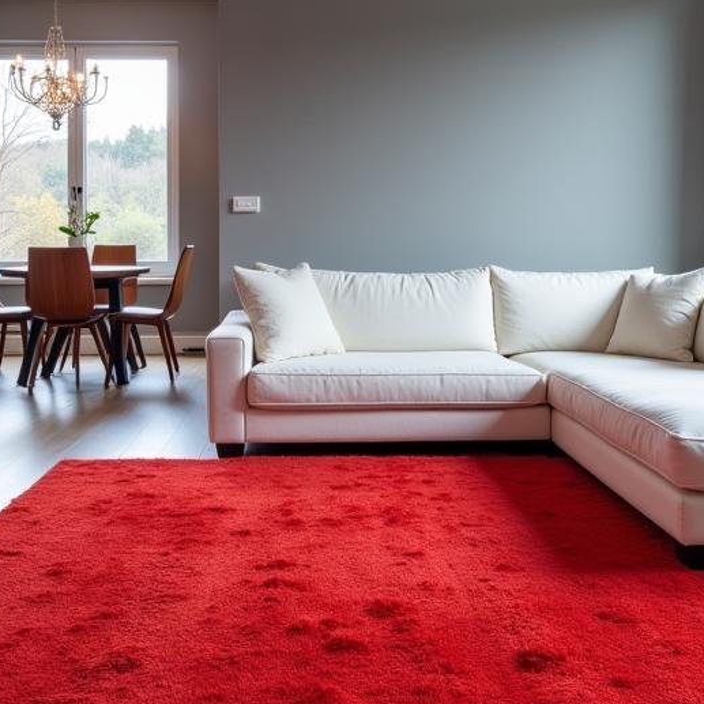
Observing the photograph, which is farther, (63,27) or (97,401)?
(63,27)

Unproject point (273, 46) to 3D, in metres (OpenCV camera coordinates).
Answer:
(-0.43, -1.68, 5.29)

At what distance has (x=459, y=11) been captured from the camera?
208 inches

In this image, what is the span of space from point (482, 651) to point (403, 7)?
4.17 meters

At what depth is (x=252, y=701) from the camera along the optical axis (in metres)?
1.74

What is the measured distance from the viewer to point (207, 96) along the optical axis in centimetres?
834

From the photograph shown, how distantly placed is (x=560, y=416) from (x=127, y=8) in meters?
6.23

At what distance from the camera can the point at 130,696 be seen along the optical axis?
1770 millimetres

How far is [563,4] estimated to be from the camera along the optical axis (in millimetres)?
5292

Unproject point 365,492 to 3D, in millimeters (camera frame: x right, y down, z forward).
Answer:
(49, 486, 3348)

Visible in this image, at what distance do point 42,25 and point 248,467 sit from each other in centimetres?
604

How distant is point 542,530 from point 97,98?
19.7 ft

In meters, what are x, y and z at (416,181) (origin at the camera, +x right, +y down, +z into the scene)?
(0.36, -0.95, 5.33)

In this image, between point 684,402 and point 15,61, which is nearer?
point 684,402

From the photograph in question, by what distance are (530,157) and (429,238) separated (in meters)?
0.72

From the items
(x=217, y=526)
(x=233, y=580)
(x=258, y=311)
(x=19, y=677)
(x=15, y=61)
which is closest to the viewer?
(x=19, y=677)

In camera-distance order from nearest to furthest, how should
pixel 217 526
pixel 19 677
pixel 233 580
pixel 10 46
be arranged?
pixel 19 677
pixel 233 580
pixel 217 526
pixel 10 46

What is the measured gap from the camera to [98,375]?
6842 mm

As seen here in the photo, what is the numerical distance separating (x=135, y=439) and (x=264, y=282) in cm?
94

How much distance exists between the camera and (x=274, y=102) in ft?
17.4

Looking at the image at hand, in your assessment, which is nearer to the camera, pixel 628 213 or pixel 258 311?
pixel 258 311

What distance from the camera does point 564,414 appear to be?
12.2 feet

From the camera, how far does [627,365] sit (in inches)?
149
